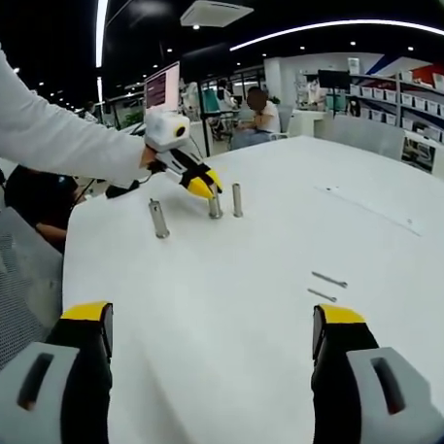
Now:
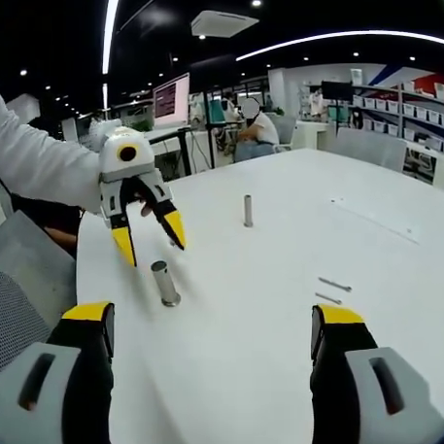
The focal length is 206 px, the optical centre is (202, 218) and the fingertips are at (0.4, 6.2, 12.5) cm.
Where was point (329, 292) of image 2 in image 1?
[323, 288]
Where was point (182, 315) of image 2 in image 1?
[178, 308]
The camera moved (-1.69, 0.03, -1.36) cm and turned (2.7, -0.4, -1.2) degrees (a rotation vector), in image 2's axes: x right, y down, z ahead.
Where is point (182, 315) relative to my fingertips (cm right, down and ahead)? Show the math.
Match in image 1: (178, 308)
Lens distortion: too large to triangulate
Depth ≈ 23.8 cm
Right of the camera ≈ -2.6 cm
Down from the camera ≈ 12.1 cm
Offset = (right, down, depth) − fingertips = (-2.6, 12.1, 23.8) − (0.4, 6.2, 12.5) = (-3.0, 5.9, 11.3) cm
Between the fingers? no
